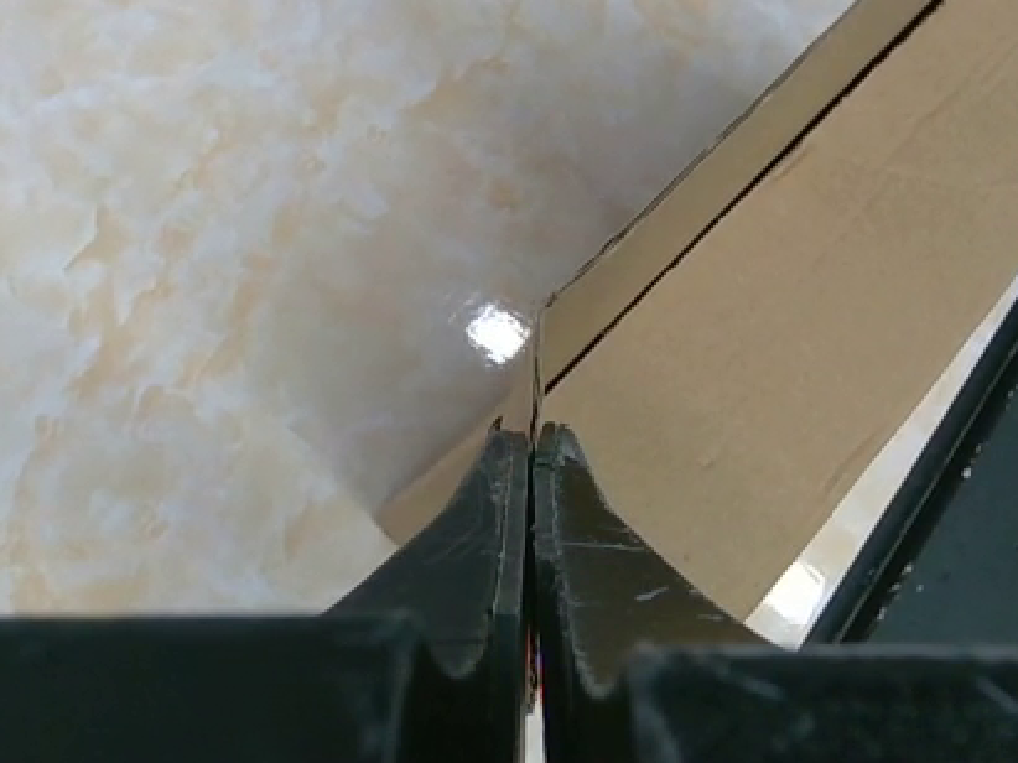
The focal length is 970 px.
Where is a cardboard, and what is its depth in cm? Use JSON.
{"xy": [749, 387], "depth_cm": 20.6}
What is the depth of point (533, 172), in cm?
40.7
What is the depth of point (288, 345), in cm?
36.2
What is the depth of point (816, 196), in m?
0.218
